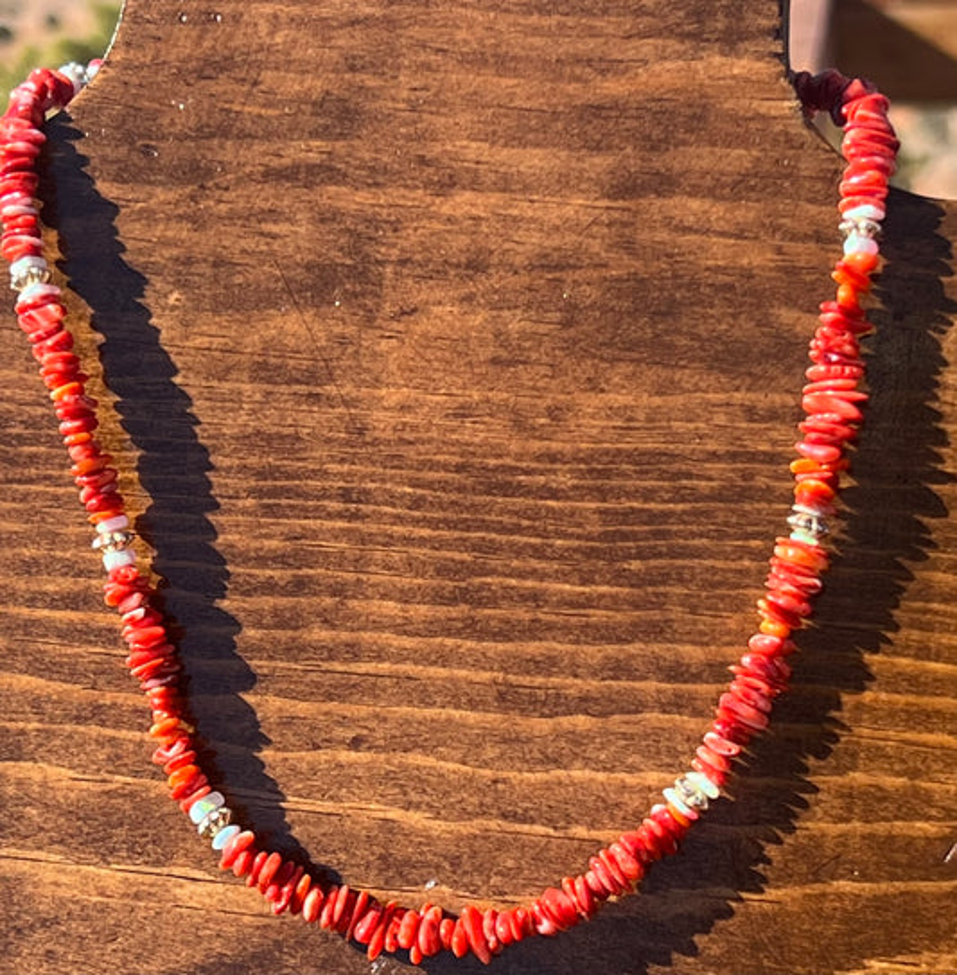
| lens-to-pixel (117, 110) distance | 31.7 cm |
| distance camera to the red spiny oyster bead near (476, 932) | 31.2 cm |
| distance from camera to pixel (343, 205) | 31.6 cm |
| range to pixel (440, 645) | 31.9 cm |
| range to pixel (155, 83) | 31.5 cm |
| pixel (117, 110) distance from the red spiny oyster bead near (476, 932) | 17.0 cm |
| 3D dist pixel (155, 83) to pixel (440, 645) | 12.0 cm |
